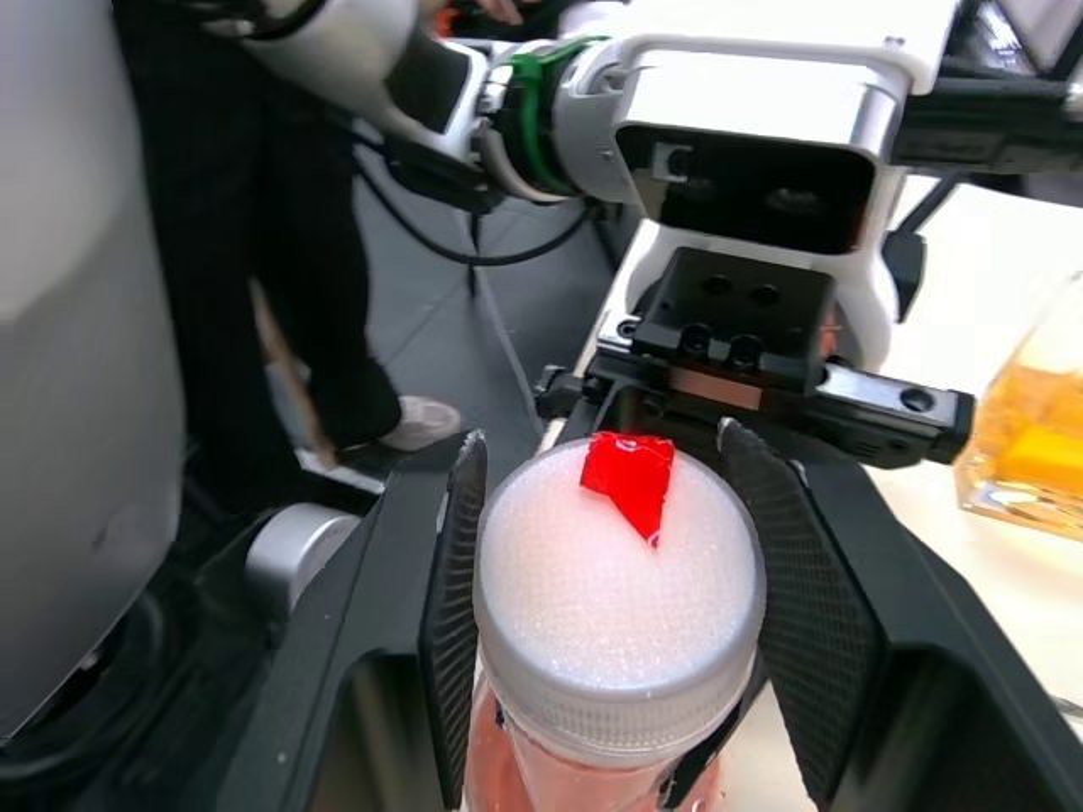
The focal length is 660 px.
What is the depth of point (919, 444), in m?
0.123
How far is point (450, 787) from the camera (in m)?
0.072
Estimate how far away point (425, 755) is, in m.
0.068
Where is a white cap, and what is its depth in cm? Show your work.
Position in the image: (618, 592)
Endpoints: (474, 587), (759, 626)
Size in the image = √((759 - 474)² + (626 - 587)²) = 288 px
Physical size ≈ 3.5 cm
Distance from the camera = focal length · physical size / size in the image = 660 · 3.5 / 288 = 8.0 cm
